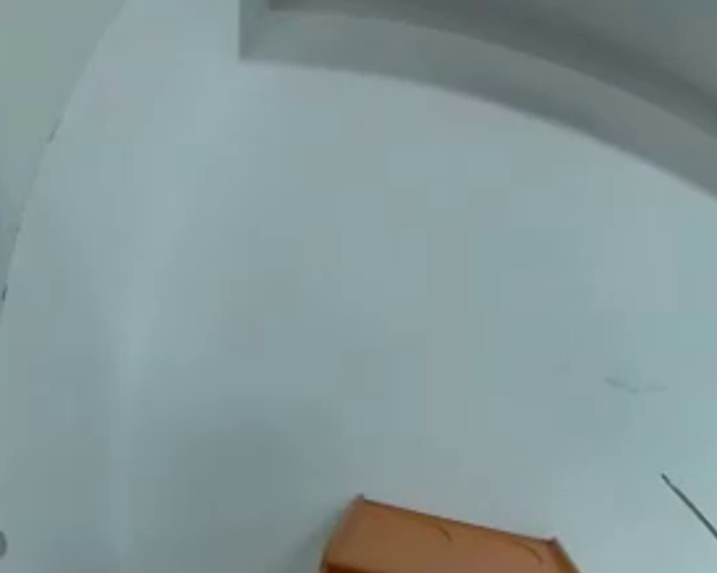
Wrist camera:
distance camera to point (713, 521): 33.7 centimeters
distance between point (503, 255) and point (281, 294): 29.1 centimeters
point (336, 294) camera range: 53.8 centimeters
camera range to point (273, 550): 46.4 centimeters
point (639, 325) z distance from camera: 45.0 centimeters
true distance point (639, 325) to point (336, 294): 40.9 centimeters
